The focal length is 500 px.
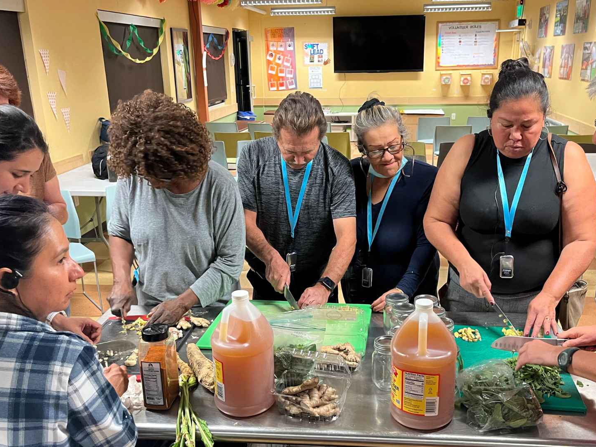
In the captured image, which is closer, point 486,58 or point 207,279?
point 207,279

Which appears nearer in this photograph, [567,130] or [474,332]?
[474,332]

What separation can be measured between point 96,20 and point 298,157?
14.3 feet

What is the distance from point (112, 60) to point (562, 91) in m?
6.01

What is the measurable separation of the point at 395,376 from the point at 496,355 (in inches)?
18.0

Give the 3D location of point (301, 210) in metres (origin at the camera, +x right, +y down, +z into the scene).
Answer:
(0.02, -0.05, 2.06)

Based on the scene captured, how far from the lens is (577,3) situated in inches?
243

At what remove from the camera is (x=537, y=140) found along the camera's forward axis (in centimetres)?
167

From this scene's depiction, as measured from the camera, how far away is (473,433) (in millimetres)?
1107

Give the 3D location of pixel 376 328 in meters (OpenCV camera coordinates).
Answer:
(0.25, 0.34, 1.59)

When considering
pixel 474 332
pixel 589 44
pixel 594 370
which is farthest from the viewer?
pixel 589 44

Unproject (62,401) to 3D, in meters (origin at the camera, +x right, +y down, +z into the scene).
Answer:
(-0.45, 0.34, 0.97)

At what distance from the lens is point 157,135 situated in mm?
1473

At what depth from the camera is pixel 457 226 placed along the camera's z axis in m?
1.84

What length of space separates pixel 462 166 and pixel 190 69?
22.5 feet

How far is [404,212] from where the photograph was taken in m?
1.96

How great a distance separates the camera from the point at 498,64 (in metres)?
9.49

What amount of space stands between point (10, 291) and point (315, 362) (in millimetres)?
690

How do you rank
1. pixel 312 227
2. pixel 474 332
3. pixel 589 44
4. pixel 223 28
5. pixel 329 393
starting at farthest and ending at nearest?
pixel 223 28 > pixel 589 44 > pixel 312 227 > pixel 474 332 > pixel 329 393

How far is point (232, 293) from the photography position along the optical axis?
1112 mm

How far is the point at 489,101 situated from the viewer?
1739mm

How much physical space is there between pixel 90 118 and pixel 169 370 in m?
4.58
